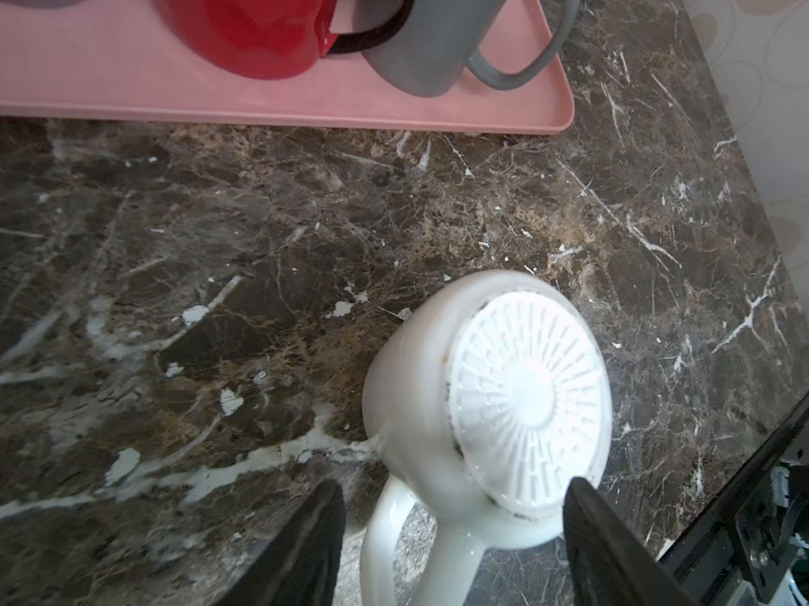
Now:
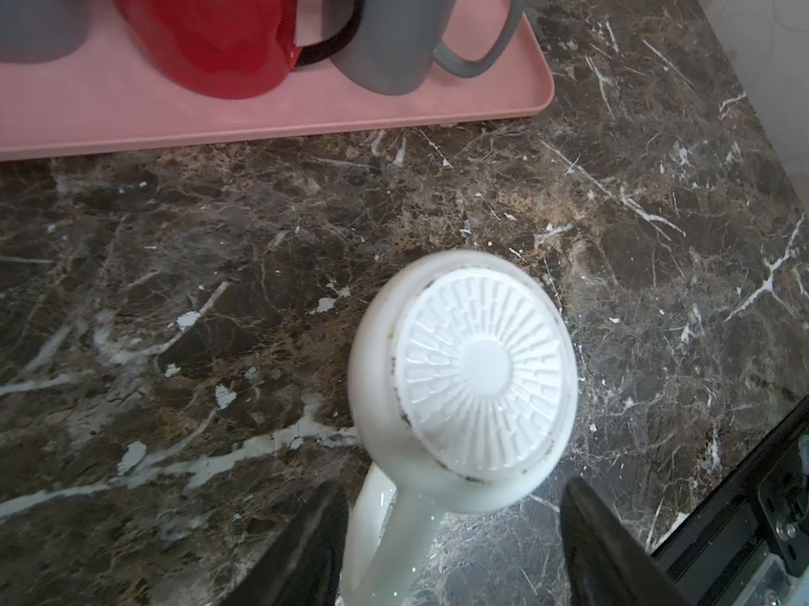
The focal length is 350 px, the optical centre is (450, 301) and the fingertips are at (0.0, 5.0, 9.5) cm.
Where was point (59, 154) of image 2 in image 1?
[60, 115]
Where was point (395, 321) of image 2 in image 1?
[449, 344]
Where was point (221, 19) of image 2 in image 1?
out of view
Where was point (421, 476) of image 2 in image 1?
[468, 511]
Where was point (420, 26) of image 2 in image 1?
[461, 31]
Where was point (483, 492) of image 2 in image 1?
[528, 529]
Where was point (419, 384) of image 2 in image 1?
[470, 412]
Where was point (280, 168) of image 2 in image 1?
[302, 159]
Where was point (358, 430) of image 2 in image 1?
[400, 457]
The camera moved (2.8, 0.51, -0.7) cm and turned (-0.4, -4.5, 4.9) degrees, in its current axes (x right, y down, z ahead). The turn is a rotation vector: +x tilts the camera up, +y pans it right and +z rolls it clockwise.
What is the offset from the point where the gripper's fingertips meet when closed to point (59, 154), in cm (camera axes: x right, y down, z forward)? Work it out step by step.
Same point in image 1: (60, 115)
Lens distortion: small
With the camera's turn undone = (60, 115) rotated by (0.4, 4.5, -4.9) degrees = (103, 157)
Disparity in x = 103 − 59 = 44 px
Pixels from centre = 103 − 450 = -347 px
Depth = (focal length × move right − pixels from centre × move ahead) / disparity = (350 × 2.8 − (-347) × (-0.7)) / 44 = (980 − 242.9) / 44 = 737.1 / 44 = 16.8 cm
Right of the camera ≈ -18.9 cm
Down from the camera ≈ -6.7 cm
From the fingertips = (right, down, depth) − fingertips = (-18.9, -6.7, 16.8) − (0.0, 5.0, 9.5) = (-18.9, -11.7, 7.3) cm
Would the fingertips close on that exact spot? no
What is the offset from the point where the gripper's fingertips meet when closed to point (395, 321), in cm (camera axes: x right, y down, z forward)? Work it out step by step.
Same point in image 1: (449, 344)
Lens distortion: small
With the camera's turn undone = (449, 344) rotated by (0.4, 4.5, -4.9) degrees = (480, 340)
Disparity in x = 480 − 395 = 85 px
Pixels from centre = 480 − 450 = 30 px
Depth = (focal length × move right − pixels from centre × move ahead) / disparity = (350 × 2.8 − 30 × (-0.7)) / 85 = (980 − (-21)) / 85 = 1001 / 85 = 11.8 cm
Right of the camera = (x − centre x) × depth / focal length = (395 − 450) × 11.8 / 350 = -1.9 cm
Down from the camera = (y − centre y) × depth / focal length = (321 − 301) × 11.8 / 350 = 0.7 cm
From the fingertips = (right, down, depth) − fingertips = (-1.9, 0.7, 11.8) − (0.0, 5.0, 9.5) = (-1.9, -4.3, 2.3) cm
Would the fingertips close on that exact spot? no
